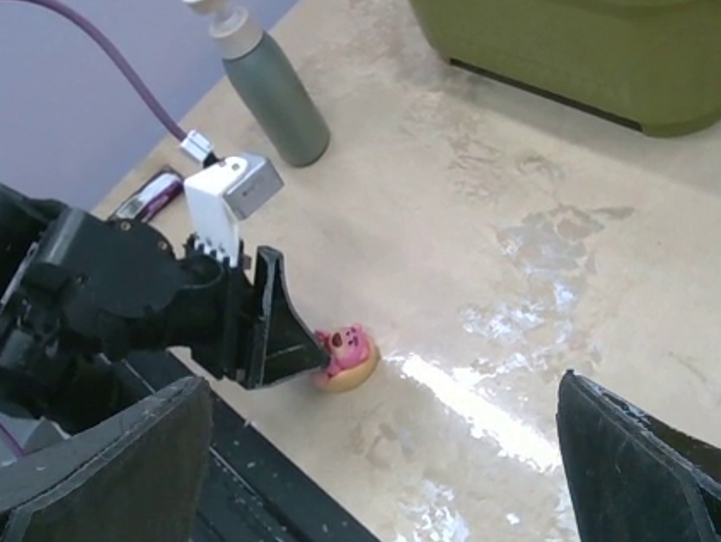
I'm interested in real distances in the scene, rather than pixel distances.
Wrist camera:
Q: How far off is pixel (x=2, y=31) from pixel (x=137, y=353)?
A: It comes to 37 cm.
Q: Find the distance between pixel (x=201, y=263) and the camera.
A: I'd say 46 cm.
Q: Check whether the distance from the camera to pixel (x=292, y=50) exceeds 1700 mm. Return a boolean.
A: false
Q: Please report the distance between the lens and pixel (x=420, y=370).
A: Roughly 55 cm.
